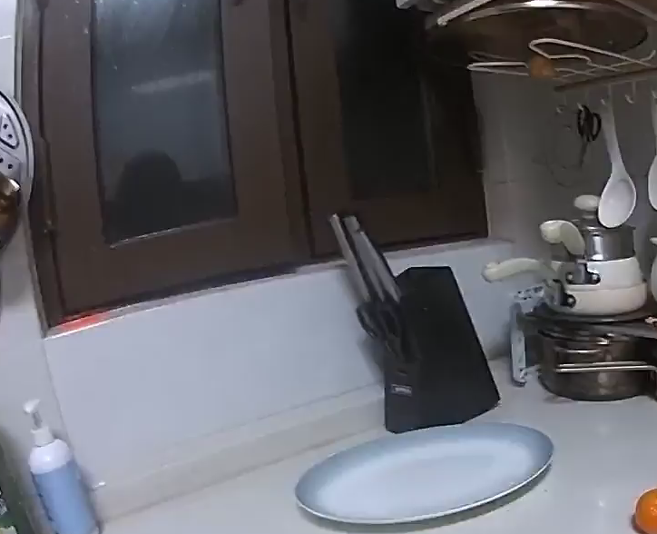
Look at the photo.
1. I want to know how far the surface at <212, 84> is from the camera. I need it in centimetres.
77.0 cm.
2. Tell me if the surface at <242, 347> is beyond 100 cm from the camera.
Nope.
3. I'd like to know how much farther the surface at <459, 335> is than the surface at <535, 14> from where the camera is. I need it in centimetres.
14.1 cm.
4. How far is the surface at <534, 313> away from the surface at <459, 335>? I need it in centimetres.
18.1 cm.
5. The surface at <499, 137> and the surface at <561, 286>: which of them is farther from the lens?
The surface at <499, 137>.
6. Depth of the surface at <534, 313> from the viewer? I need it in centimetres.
86.8 cm.
